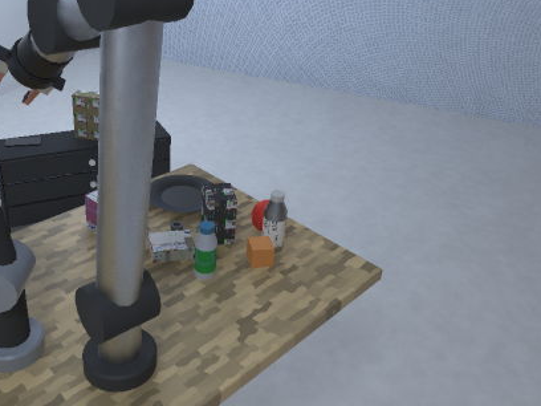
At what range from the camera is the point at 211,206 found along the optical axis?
4.049 ft

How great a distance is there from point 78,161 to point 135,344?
1.667 meters

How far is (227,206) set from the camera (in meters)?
1.244

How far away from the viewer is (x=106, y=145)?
70.6 cm

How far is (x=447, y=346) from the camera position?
7.925 feet

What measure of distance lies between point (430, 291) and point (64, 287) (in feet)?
6.398

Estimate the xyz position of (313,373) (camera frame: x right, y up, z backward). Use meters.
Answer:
(0.158, -0.630, -2.224)

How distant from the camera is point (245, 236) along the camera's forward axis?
1.329 meters

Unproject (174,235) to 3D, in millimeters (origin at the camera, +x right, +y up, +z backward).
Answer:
(-207, -69, -1257)

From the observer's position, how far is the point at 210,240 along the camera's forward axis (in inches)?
45.04

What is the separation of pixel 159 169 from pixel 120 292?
6.069ft

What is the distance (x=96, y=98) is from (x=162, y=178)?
1086 mm

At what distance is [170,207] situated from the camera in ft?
4.531

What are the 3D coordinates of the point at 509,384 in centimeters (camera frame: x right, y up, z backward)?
(89.5, -67.7, -228.1)

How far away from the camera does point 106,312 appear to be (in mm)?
852

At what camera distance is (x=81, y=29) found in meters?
0.740
